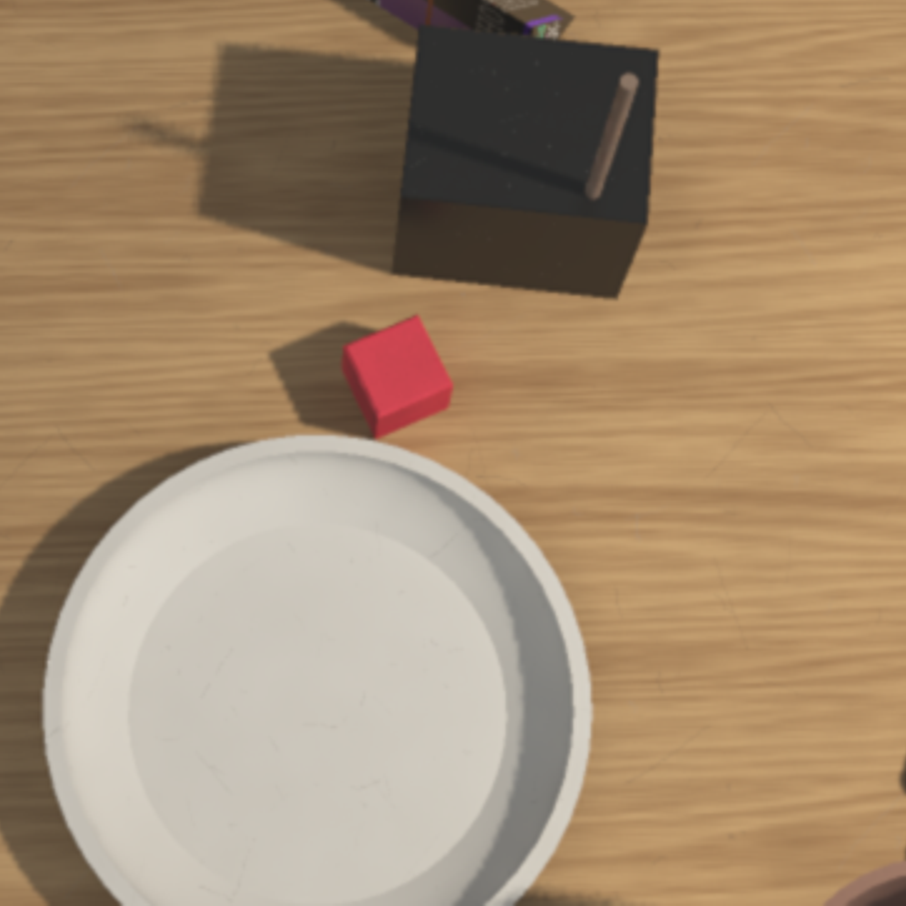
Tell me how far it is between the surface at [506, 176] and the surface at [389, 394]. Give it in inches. 2.7 inches
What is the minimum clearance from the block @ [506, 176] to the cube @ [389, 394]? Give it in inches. 0.8 inches
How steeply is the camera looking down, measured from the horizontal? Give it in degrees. 73 deg
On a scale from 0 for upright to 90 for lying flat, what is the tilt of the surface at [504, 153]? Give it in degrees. 90 deg
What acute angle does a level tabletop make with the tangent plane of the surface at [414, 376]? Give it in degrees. 0 deg
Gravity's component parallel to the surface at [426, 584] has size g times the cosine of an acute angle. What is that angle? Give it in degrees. 90 deg
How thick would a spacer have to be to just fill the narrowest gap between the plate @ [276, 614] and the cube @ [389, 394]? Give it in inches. 0.2 inches
